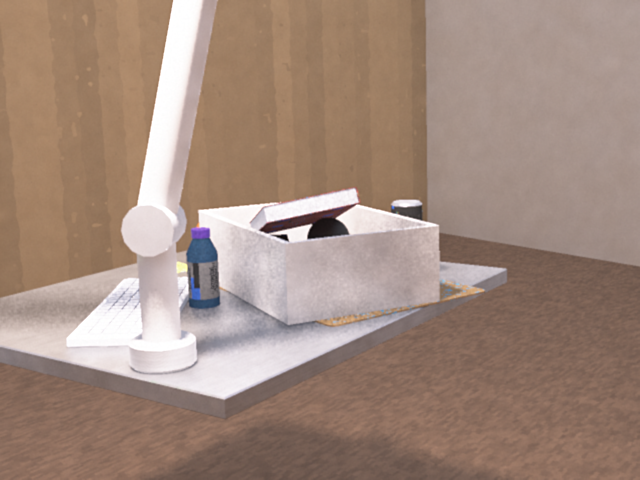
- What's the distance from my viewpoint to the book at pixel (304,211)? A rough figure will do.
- 1.5 metres
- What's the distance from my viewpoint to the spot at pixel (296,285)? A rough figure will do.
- 1.4 metres
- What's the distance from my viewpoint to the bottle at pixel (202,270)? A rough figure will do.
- 1.5 metres
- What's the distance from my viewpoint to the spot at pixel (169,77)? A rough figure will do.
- 1.1 metres
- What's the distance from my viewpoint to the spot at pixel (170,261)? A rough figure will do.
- 1.2 metres
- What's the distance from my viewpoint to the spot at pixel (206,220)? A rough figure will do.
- 1.6 metres
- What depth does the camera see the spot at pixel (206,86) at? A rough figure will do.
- 4.9 metres
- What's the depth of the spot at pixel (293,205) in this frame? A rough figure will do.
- 1.5 metres
